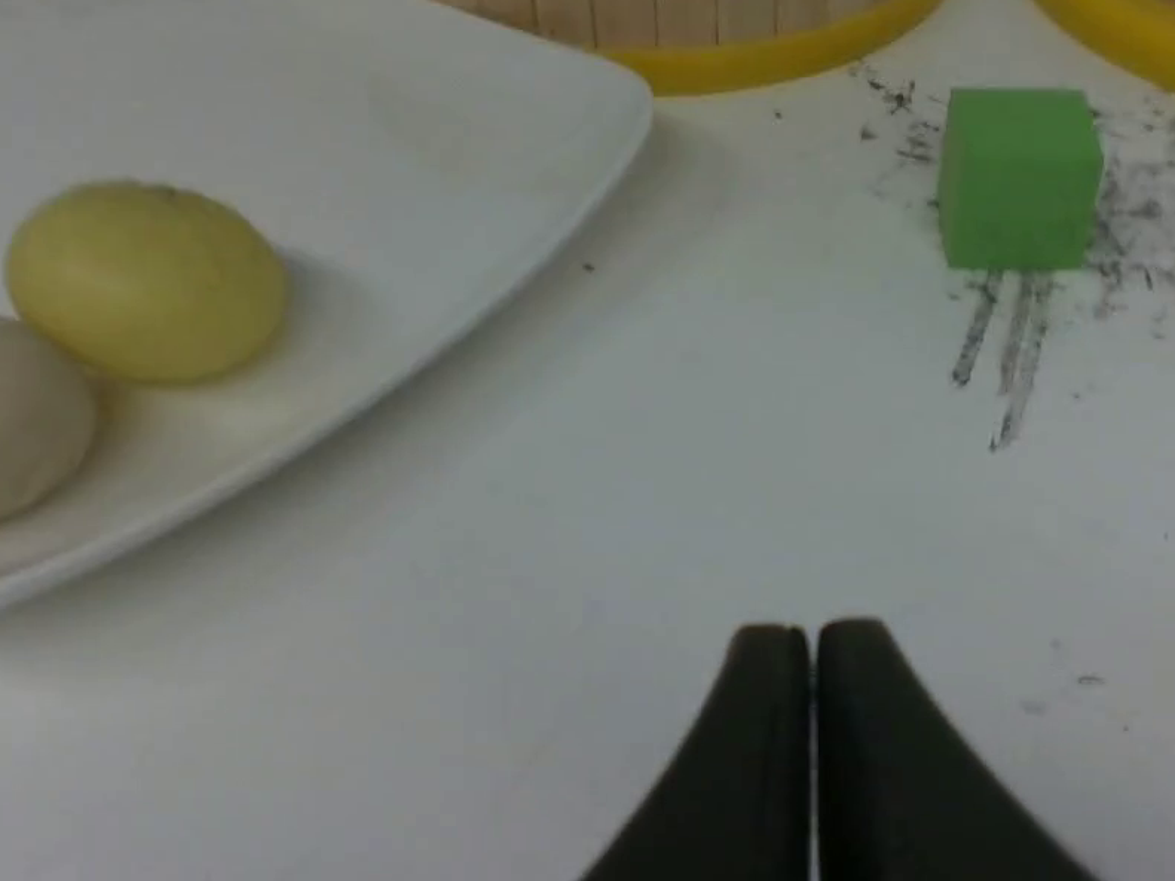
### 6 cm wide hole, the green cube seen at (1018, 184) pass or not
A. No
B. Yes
B. Yes

